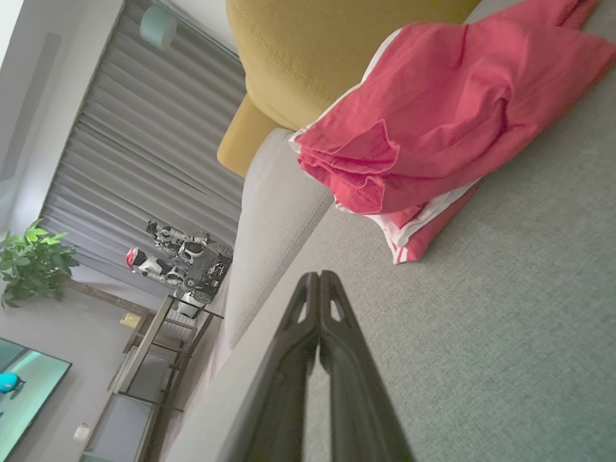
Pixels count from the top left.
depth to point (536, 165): 18.1 centimetres
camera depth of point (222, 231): 400.9 centimetres
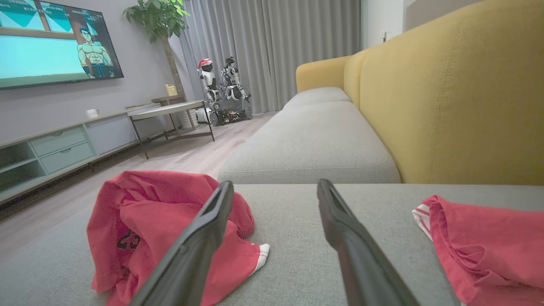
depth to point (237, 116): 337.1 centimetres
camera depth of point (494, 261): 16.2 centimetres
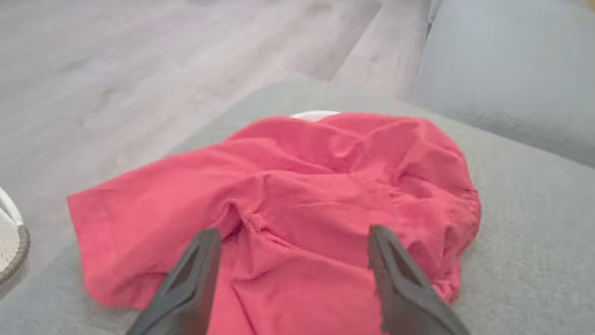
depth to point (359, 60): 147.2 centimetres
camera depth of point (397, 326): 7.9 centimetres
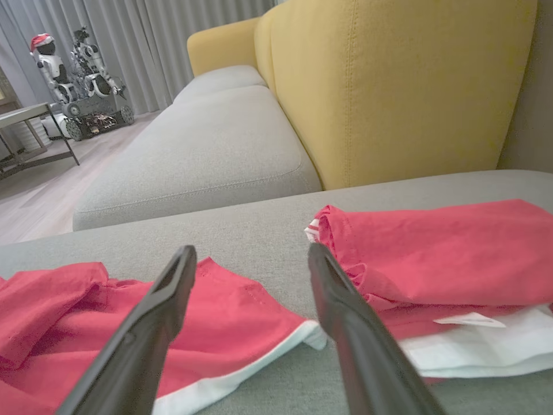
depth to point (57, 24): 293.1 centimetres
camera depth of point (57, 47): 301.9 centimetres
